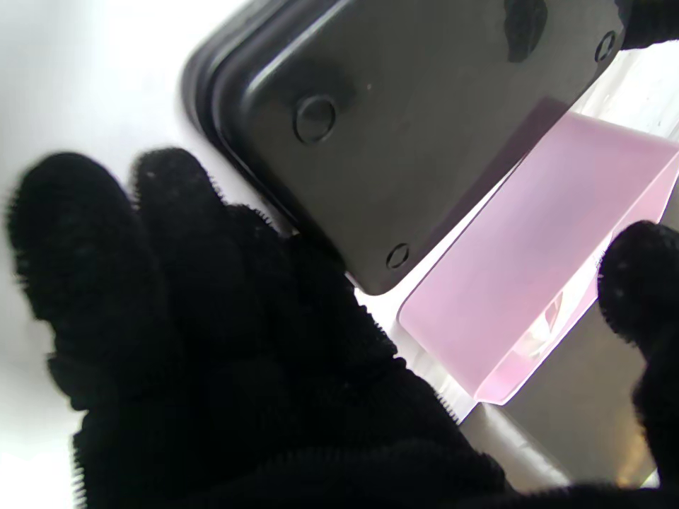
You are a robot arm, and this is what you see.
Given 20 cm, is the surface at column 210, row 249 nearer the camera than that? yes
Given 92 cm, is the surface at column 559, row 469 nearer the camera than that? yes
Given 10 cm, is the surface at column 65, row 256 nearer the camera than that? yes
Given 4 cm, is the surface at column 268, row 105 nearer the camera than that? no
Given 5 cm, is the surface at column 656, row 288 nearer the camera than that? no
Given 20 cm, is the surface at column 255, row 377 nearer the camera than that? yes
